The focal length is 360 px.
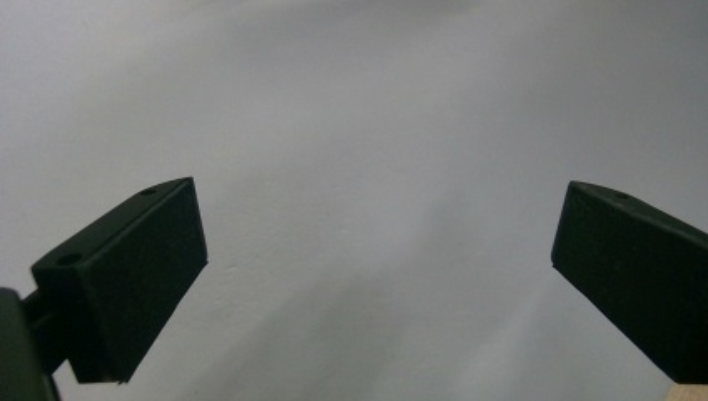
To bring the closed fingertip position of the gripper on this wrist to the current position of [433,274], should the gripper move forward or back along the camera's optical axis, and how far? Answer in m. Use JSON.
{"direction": "forward", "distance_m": 0.032}

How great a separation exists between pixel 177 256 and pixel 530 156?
162mm

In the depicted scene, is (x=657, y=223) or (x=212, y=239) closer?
(x=657, y=223)

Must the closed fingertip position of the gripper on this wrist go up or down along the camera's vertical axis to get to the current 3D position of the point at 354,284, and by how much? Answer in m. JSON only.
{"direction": "down", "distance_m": 0.031}

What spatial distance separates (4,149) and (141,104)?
0.211 feet

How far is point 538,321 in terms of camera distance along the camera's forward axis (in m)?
0.14

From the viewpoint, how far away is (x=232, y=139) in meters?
0.18

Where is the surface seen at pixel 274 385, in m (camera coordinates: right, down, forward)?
(-0.027, 0.062, 0.122)

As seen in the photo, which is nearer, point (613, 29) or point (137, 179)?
point (137, 179)

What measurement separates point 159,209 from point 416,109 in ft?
0.48

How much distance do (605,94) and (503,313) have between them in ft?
0.49

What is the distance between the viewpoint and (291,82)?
20.3 cm

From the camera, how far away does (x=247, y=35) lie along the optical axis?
22.6 centimetres

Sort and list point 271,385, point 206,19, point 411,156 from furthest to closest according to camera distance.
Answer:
point 206,19 → point 411,156 → point 271,385

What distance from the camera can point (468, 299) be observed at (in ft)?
0.46

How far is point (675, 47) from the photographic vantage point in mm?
228

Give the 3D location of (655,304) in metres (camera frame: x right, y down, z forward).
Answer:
(0.052, 0.018, 0.062)

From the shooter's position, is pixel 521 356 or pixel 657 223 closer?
pixel 657 223

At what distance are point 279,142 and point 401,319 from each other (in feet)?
0.33

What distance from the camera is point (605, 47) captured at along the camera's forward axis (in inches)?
8.92

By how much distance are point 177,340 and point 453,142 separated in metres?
0.15

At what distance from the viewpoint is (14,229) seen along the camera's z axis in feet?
0.50

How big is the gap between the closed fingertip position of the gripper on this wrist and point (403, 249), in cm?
4.3

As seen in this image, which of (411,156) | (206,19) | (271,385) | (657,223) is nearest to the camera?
(657,223)

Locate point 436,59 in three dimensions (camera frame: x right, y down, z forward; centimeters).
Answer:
(4.9, -8.4, 21.6)

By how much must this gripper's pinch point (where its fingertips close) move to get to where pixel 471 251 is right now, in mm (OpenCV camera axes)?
(39, 19, 38)

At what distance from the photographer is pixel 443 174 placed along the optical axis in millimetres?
170
